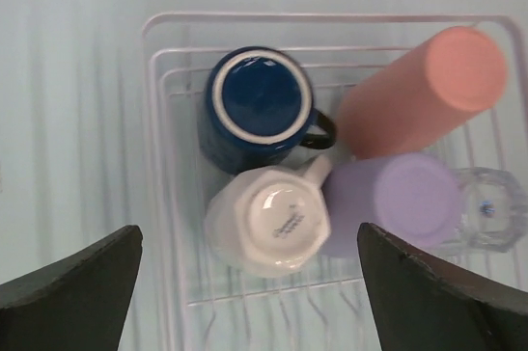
**To tow the lavender tumbler toward the nearer side edge of the picture, do you pull it right?
Options: no | yes**
yes

**As the camera sees it, on which side, right or left, is the lavender tumbler free to be touched without a sideways swipe also catching the white mug near (267, 221)?
Options: right | left**
right

